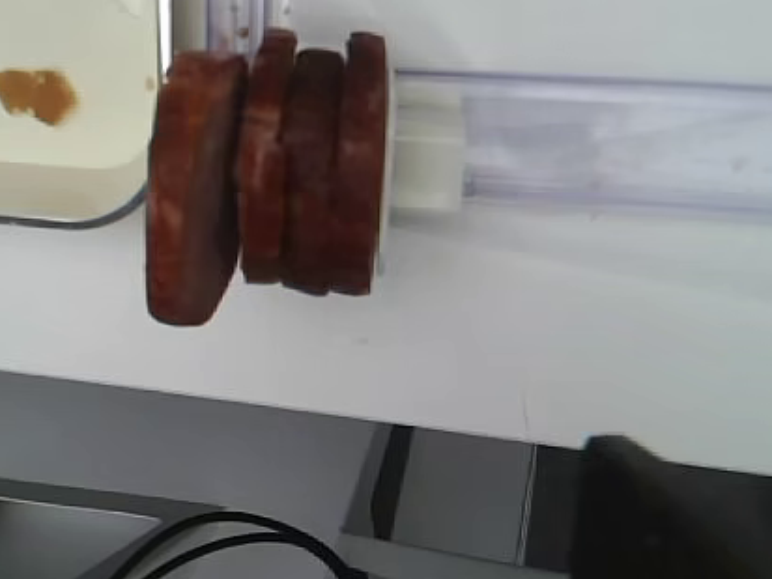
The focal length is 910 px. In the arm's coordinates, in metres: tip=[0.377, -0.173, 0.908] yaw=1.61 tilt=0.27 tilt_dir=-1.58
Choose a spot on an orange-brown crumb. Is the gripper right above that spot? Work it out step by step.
Orange-brown crumb: pixel (34, 94)
Where the gripper would land: (356, 265)
Offset right in the image ≈ -0.101 m
Offset up in the image ≈ 0.022 m
Image right, in the arm's axes = (cos(yaw), sin(yaw)) = (cos(1.61), sin(1.61)) = (-0.039, 0.999)
Image up, in the arm's axes = (-sin(yaw), cos(yaw)) = (-0.999, -0.039)
Move = offset right × image right + offset up × image up = -0.101 × (-0.039, 0.999) + 0.022 × (-0.999, -0.039) = (-0.018, -0.102) m
Target = tip + move = (0.377, -0.173) + (-0.018, -0.102) = (0.359, -0.275) m
Distance to move = √((-0.018)² + (-0.102)²) = 0.104 m
Lined up (within 0.02 m)? 0.104 ≥ 0.02, so no
